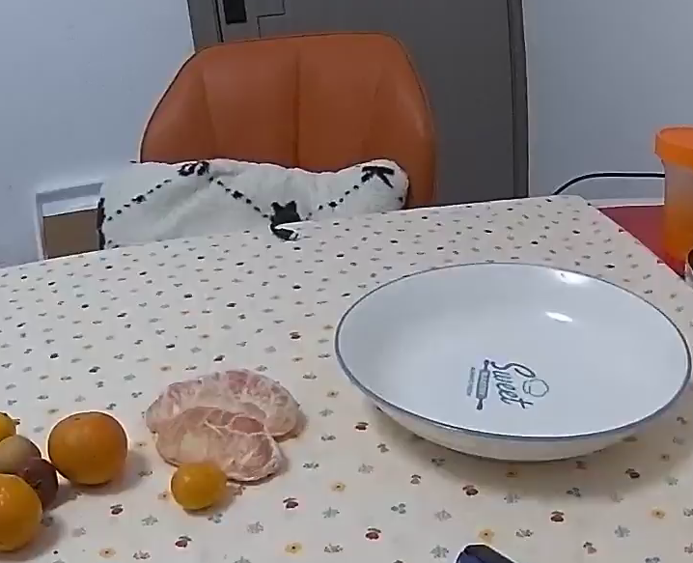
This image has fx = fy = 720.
is the spot at pixel (x=103, y=30) more distant from the lens than the spot at pixel (x=165, y=101)
Format: JSON
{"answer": true}
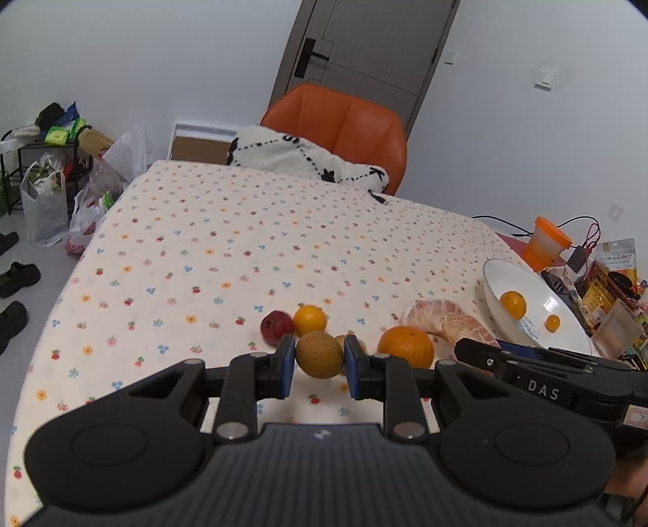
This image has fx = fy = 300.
is the spot at pixel (x=224, y=75) more distant from the lens than the spot at pixel (x=435, y=275)
Format: JSON
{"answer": true}
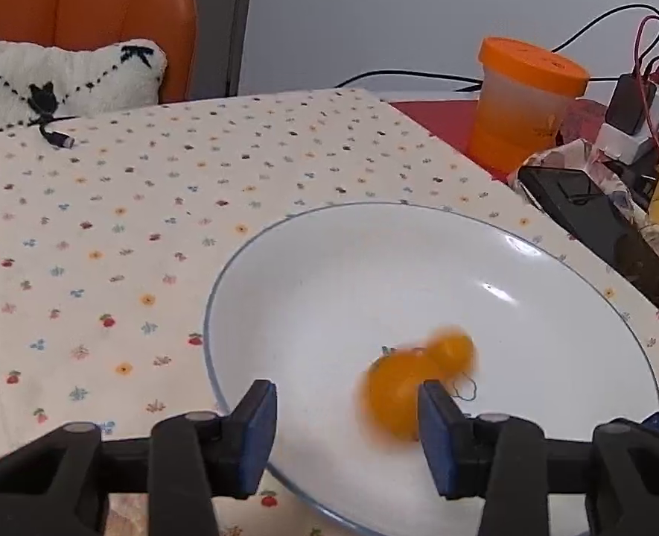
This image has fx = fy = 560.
is the spot at pixel (x=615, y=3) more distant from the lens than the spot at pixel (x=300, y=276)
Format: JSON
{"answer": true}
